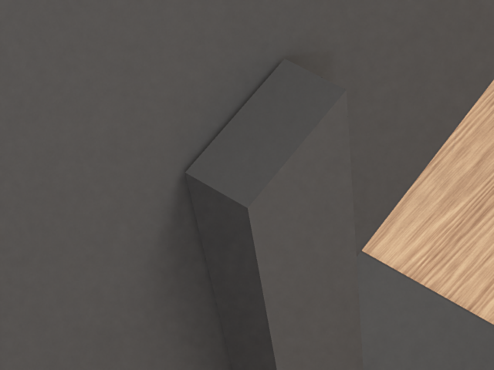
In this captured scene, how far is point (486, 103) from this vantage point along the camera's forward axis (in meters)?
0.784

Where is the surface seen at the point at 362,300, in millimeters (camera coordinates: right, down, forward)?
(60, 60, 709)

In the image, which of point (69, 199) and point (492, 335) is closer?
point (69, 199)

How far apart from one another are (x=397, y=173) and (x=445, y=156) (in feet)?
0.513

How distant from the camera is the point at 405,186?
2.084ft

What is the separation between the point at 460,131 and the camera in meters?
0.775

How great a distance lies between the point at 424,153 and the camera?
0.635m

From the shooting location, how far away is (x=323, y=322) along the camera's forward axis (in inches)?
21.28

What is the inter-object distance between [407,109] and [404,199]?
171mm

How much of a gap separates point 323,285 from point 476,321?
19.9 centimetres

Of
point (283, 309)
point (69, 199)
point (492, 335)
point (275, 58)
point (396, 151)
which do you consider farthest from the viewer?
point (492, 335)

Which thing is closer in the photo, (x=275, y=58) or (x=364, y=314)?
(x=275, y=58)

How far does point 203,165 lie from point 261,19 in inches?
1.97

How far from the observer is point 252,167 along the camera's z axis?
0.434 metres

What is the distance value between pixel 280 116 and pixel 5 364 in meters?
0.120

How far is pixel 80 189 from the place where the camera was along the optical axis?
38.9cm

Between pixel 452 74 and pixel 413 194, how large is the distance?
0.150 metres

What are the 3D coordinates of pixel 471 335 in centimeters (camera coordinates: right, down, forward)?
(11.4, 7.7, 69.2)

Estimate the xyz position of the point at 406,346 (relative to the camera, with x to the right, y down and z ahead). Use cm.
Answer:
(8.1, 8.2, 69.2)

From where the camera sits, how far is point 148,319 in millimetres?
468

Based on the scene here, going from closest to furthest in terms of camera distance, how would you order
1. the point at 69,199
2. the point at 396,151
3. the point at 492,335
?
the point at 69,199, the point at 396,151, the point at 492,335

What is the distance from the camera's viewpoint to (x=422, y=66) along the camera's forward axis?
1.896 ft
